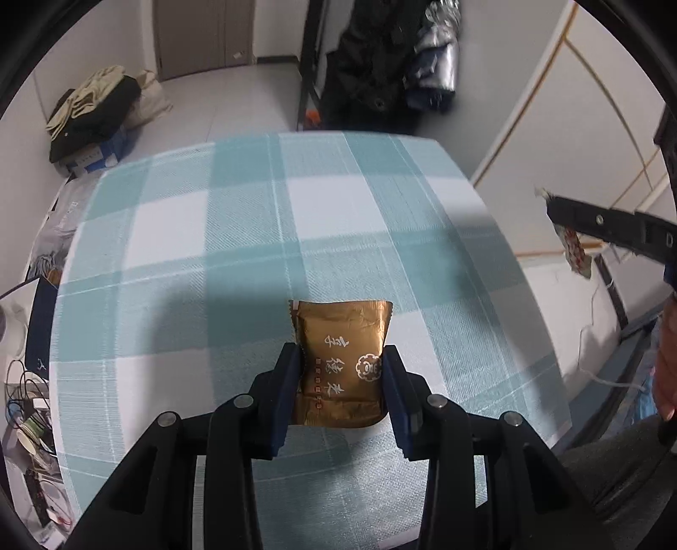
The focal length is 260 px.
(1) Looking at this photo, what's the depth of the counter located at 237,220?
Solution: 19 centimeters
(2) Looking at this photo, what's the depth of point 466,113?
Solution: 29 centimeters
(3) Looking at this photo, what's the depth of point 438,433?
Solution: 6 centimeters
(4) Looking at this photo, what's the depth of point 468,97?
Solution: 27 centimeters
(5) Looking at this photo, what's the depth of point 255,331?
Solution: 15 centimeters
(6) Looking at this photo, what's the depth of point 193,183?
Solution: 20 centimeters
